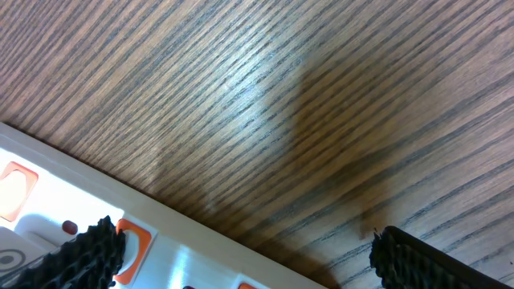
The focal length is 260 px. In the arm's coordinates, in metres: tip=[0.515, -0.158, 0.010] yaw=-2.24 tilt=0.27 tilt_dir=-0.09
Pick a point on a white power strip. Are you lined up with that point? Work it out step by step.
White power strip: at (191, 257)
Going straight down, the gripper lands at: (260, 216)
Gap right in the picture ≈ -0.023 m
Gap up in the picture ≈ -0.009 m
Picture right, in the arm's axes = (cos(yaw), sin(yaw)) = (cos(-2.24), sin(-2.24)) = (-0.620, -0.784)
Picture up, in the arm's axes = (-sin(yaw), cos(yaw)) = (0.784, -0.620)
Move = gap right * picture right + gap up * picture up = -0.023 * (-0.620, -0.784) + (-0.009) * (0.784, -0.620) = (0.007, 0.024) m
Target = tip + move = (0.515, -0.158) + (0.007, 0.024) = (0.522, -0.134) m
Distance to move = sqrt(0.007^2 + 0.024^2) = 0.025 m
Lined up (within 0.02 m)? 0.025 >= 0.02, so no
